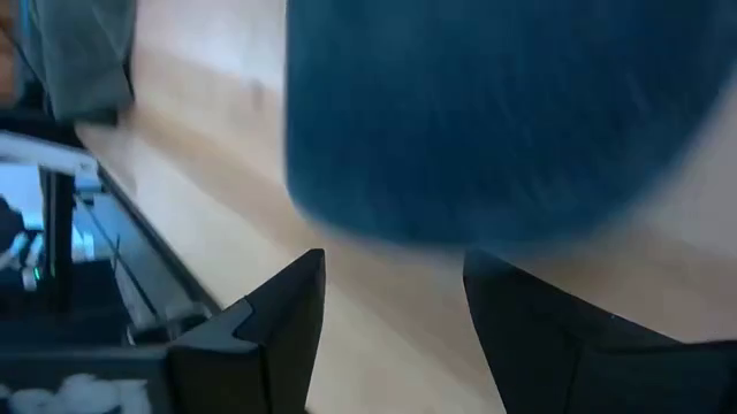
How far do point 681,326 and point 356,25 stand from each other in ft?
0.46

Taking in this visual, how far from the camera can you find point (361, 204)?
0.490 ft

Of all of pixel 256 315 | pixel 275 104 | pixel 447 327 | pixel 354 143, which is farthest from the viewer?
pixel 275 104

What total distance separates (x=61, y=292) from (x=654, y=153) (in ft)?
2.20

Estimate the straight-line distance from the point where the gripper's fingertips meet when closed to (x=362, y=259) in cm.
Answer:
4.5

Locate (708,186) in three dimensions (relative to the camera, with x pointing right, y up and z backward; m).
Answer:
(0.075, 0.004, -0.081)

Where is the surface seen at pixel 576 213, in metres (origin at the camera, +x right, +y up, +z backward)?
(0.055, -0.002, -0.098)

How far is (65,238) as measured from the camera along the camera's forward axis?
50.4cm

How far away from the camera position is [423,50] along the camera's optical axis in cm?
12.7

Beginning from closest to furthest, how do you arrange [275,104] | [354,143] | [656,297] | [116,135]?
[656,297], [354,143], [275,104], [116,135]

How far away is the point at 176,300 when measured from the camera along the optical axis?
0.900 feet

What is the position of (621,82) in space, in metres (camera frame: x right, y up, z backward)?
(0.061, 0.030, -0.089)

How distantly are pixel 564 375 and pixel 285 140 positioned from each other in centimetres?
15.3

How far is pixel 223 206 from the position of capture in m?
0.23

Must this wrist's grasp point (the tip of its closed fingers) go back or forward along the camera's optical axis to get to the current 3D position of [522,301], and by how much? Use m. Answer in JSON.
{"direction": "back", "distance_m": 0.035}

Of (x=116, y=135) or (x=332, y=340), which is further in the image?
(x=116, y=135)

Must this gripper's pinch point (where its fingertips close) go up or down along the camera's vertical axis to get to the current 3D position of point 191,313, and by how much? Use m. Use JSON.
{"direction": "down", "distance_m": 0.044}

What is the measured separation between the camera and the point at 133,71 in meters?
0.33

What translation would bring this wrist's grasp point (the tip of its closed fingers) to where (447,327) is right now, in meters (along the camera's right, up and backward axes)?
(0.017, -0.022, -0.018)

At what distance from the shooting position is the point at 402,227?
13.6 cm

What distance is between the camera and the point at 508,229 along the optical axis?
0.361 feet

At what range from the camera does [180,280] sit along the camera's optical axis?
0.27 metres

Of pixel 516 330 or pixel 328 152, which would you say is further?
pixel 328 152

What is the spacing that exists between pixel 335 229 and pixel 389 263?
0.03 metres

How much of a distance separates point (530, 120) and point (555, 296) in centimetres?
5.2

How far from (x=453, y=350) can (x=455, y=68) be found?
0.09 meters
